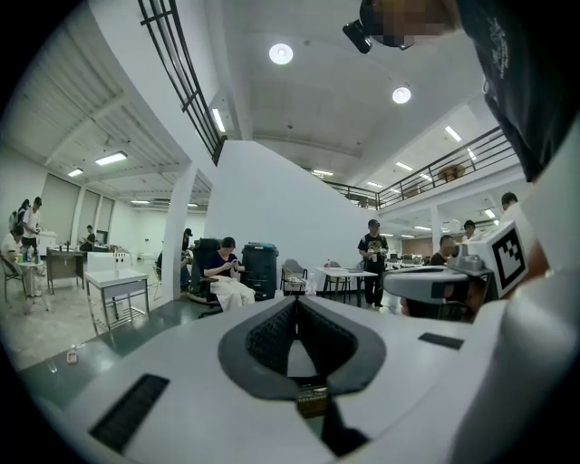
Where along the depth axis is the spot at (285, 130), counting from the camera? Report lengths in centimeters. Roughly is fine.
526 centimeters.
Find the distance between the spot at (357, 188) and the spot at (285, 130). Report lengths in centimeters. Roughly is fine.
408 centimeters.
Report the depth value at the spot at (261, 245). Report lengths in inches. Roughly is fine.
82 inches.
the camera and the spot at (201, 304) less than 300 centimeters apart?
Yes.
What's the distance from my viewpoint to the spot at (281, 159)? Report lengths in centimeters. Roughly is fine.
314 centimeters.
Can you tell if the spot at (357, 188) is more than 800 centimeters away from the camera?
No.
